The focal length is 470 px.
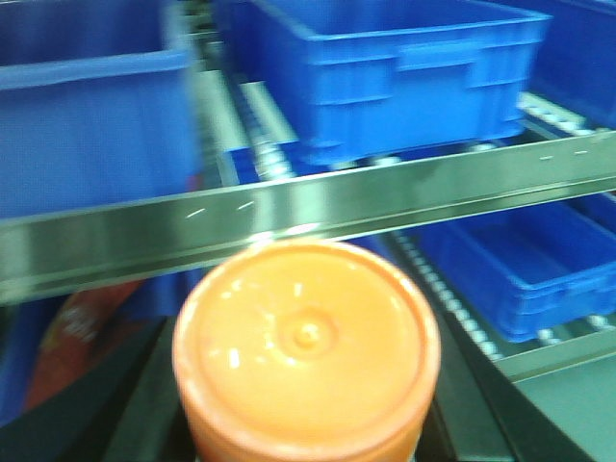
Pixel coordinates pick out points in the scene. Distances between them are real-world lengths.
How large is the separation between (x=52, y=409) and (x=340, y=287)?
52 millimetres

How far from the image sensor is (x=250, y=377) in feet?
0.27

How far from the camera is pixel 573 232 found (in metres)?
1.19

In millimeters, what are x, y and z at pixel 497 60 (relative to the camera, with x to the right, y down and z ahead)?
(255, -192, 615)

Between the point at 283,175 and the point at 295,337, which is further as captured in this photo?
the point at 283,175

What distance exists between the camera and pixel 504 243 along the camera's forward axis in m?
1.32

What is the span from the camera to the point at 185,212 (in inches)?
20.29

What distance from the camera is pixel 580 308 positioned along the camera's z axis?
1054mm

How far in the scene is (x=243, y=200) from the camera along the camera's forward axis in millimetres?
533

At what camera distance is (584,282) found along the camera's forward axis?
918 mm

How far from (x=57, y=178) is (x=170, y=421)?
17.99 inches

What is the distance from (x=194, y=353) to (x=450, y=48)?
0.57m

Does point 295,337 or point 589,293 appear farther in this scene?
point 589,293

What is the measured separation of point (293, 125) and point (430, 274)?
28.29 inches

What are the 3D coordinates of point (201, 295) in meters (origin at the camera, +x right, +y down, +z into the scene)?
(-0.019, 0.017, 0.093)

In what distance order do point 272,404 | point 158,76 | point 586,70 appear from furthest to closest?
point 586,70 > point 158,76 > point 272,404

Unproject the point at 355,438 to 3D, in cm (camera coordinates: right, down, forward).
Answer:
(0.9, 3.4, 7.2)

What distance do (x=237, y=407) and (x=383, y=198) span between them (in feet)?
1.79

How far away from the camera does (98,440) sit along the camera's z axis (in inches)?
2.79

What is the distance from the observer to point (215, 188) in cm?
54.5

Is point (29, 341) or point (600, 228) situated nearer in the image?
point (29, 341)

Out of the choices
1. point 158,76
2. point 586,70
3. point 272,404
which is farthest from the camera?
point 586,70

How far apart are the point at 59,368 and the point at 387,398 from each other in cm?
92.0
